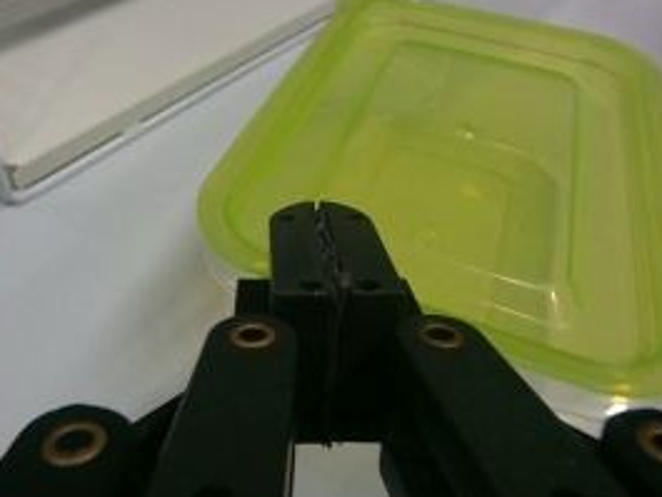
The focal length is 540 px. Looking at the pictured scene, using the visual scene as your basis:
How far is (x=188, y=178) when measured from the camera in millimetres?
200

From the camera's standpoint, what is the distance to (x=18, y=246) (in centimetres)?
16.9

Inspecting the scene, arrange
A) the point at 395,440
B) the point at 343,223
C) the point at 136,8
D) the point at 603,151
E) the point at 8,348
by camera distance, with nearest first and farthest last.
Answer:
the point at 395,440 → the point at 343,223 → the point at 8,348 → the point at 603,151 → the point at 136,8

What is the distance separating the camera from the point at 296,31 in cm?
27.0

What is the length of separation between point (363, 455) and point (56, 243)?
11.8cm

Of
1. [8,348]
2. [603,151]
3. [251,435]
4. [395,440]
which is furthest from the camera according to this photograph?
[603,151]

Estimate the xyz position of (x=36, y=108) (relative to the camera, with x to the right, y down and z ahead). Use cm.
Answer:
(-11.3, -5.4, 19.4)

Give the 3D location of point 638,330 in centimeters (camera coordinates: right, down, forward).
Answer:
(9.2, 2.5, 17.6)

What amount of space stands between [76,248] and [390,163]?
11.4 cm

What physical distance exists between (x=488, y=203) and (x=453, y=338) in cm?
13.4

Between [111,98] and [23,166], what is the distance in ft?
0.155

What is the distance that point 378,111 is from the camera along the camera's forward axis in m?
0.209

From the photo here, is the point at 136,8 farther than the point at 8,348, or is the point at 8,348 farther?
the point at 136,8

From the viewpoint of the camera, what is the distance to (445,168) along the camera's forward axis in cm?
20.4

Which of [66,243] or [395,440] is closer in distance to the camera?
[395,440]

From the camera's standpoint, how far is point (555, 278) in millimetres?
187

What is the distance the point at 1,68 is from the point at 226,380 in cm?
21.3

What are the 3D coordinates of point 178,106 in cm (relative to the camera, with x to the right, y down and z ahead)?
(-6.5, -6.1, 22.4)

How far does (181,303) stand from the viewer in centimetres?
16.3

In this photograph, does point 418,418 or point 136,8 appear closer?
point 418,418

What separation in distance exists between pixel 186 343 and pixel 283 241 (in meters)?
0.077

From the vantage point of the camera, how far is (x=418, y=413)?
6.7cm

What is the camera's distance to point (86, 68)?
21.6cm
